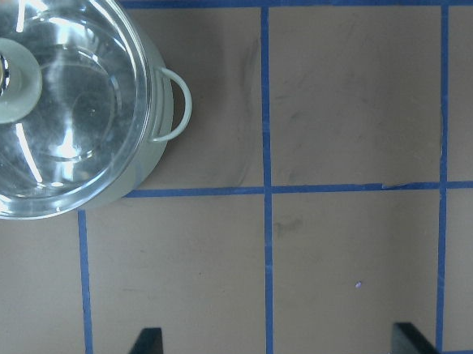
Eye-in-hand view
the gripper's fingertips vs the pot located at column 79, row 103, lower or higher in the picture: lower
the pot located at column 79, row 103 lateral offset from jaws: left 19.4 cm
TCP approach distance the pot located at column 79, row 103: 26.1 cm
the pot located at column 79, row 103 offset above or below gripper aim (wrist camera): up 13.4 cm
